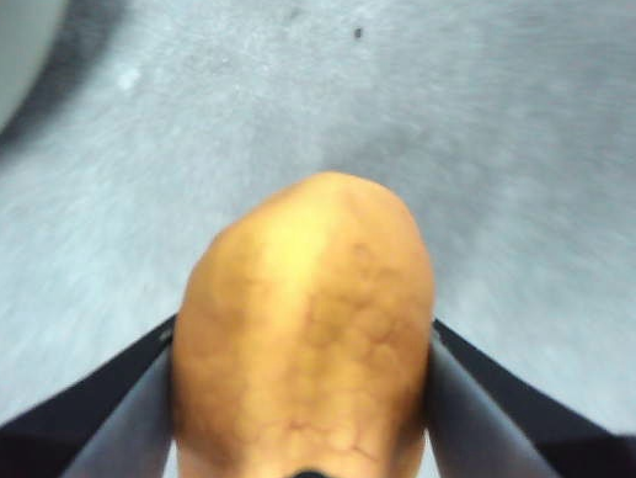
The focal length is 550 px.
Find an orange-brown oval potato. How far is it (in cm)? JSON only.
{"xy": [300, 349], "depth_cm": 9.1}
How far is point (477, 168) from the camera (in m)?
0.205
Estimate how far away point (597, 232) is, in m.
0.203
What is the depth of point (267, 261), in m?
0.096
